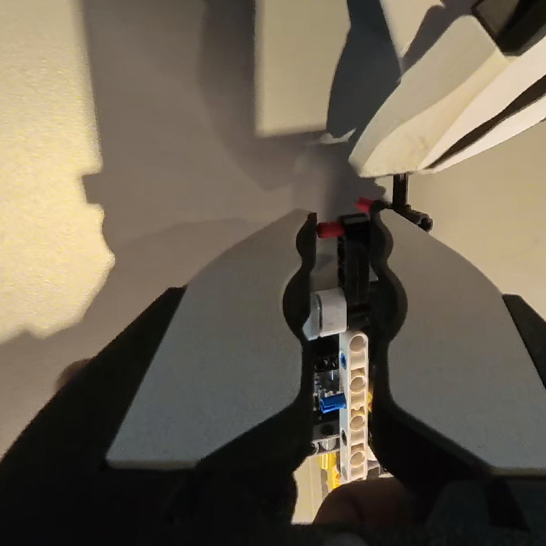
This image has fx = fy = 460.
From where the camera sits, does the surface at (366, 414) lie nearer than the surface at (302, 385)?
no
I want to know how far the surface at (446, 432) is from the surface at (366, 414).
3.9 inches
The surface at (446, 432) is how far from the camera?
2.6 inches
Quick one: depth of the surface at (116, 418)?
2.9 inches
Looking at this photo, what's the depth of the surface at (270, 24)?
5.7 inches
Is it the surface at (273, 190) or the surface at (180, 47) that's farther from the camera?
the surface at (273, 190)
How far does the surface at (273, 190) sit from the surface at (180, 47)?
2.1 inches
